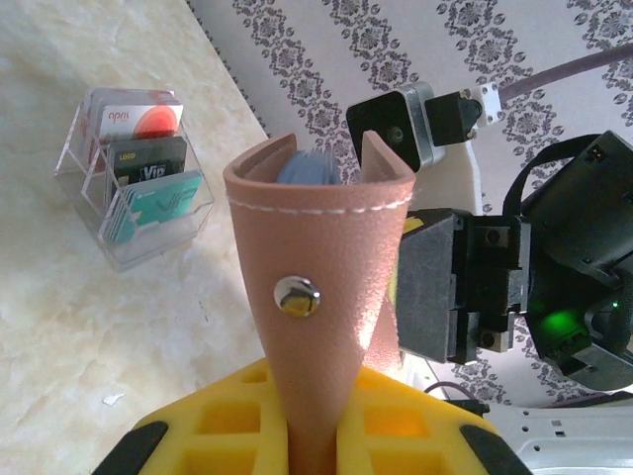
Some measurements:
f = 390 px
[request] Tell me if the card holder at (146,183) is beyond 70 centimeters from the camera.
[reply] no
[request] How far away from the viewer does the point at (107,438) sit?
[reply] 25.8 centimeters
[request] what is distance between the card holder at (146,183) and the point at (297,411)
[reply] 28.6 centimeters
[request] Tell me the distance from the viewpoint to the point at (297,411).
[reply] 6.4 centimeters
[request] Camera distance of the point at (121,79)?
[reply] 41.9 centimeters
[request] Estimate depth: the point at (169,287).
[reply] 35.3 centimeters
